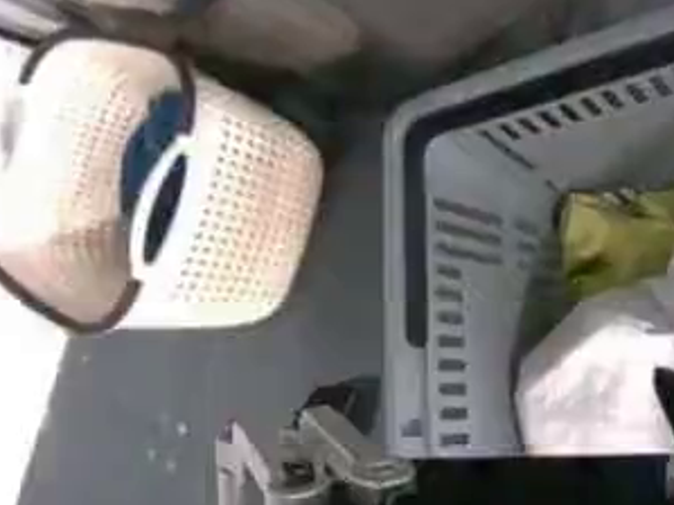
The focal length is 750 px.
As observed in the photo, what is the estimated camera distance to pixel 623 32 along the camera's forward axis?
394 millimetres

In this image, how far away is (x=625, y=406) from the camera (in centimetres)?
48.2

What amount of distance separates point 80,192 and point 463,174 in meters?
0.503

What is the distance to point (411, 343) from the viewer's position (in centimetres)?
47.6

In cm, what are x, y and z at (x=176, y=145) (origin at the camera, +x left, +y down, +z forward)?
(13.2, -9.2, 67.4)

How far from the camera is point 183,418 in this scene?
89.8 centimetres

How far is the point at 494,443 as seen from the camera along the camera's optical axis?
523mm

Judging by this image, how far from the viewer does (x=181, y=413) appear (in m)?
0.899

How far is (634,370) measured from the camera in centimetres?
48.0

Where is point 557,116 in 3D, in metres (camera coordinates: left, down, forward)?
(-0.143, -0.088, 0.464)

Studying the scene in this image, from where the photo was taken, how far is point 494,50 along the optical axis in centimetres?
49.6

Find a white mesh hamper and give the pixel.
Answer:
[154, 179]

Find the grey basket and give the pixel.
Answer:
[445, 244]
